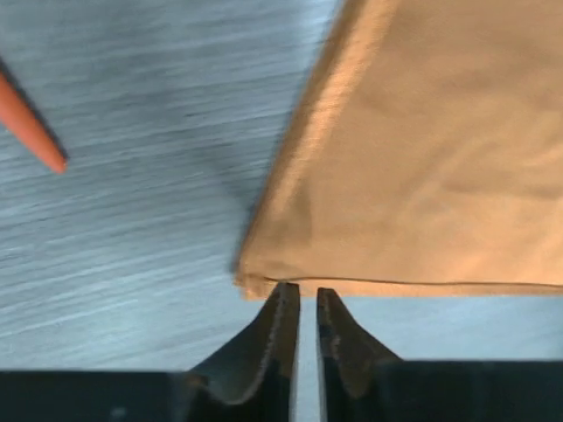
* **camera-to-pixel (369,175) distance (centimetres):** 15
* **more remote of pixel (451,99) and pixel (493,202):** pixel (493,202)
* **pixel (379,43) depth value (centimetres):** 12
* **pixel (551,177)–pixel (369,175) distance (centimetres):** 8
* **greater camera distance (pixel (551,177), pixel (49,143)):** pixel (551,177)
* **range to pixel (489,244) (centimetres):** 20
